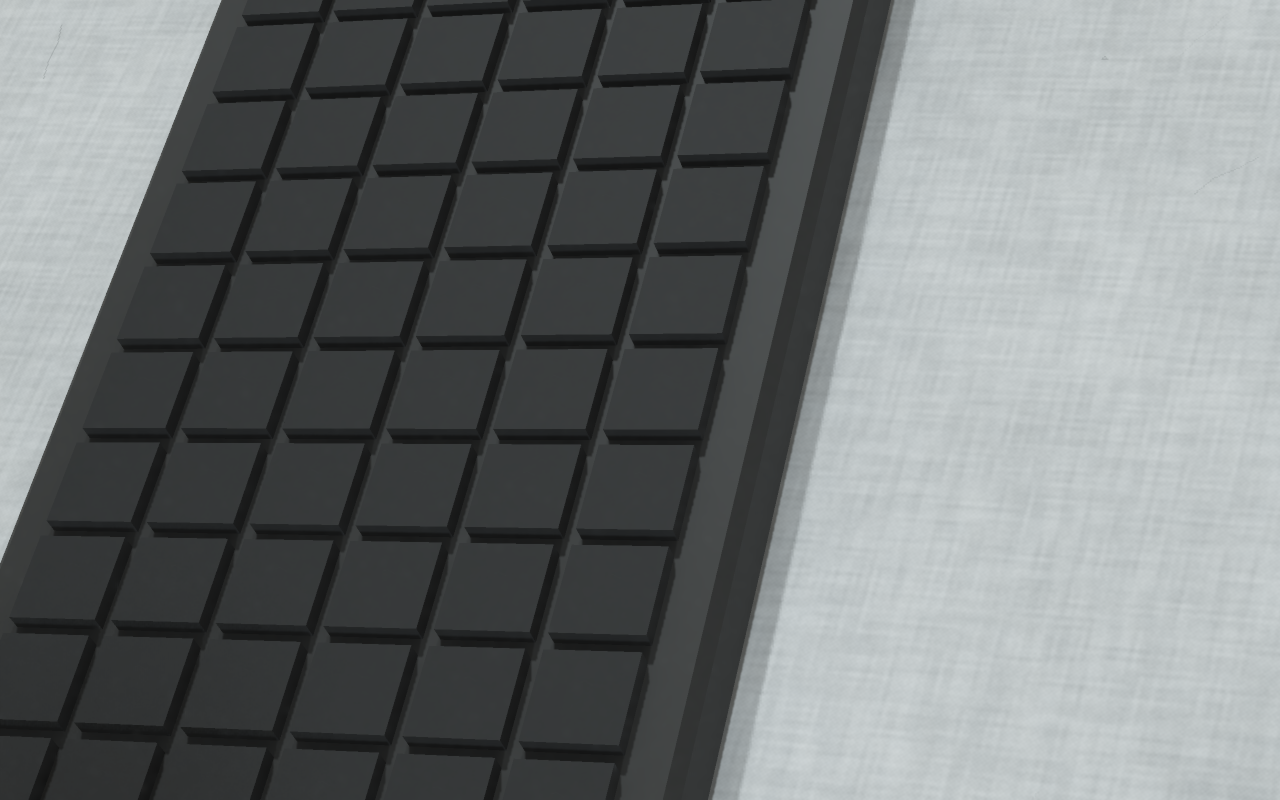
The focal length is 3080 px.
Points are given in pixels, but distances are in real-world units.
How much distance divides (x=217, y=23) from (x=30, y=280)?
0.060 meters

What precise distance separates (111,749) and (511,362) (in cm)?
9.0

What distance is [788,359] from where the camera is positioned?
495 millimetres

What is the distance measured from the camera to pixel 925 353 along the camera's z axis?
1.642 feet

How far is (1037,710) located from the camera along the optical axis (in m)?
0.454

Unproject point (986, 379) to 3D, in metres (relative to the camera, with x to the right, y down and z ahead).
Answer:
(0.055, -0.003, 0.494)

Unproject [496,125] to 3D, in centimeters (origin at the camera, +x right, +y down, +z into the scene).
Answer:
(-2.5, -4.8, 53.7)

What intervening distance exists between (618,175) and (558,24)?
1.61 inches

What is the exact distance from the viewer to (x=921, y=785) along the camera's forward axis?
17.79 inches

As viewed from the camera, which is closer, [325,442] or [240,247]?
[325,442]

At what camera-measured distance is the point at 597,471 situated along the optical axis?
1.587 feet

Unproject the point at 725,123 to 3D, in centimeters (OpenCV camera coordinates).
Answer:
(1.4, -4.7, 52.1)

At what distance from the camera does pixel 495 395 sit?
0.504m

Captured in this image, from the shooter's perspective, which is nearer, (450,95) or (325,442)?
(325,442)

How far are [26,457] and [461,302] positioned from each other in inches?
3.52

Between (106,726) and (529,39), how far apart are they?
0.147 metres

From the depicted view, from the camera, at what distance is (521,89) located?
0.545 metres

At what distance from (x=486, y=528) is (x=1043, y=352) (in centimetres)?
9.3

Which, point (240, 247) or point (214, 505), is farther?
point (240, 247)

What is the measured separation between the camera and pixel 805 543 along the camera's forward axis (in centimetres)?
48.5

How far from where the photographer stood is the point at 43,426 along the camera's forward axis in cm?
55.0
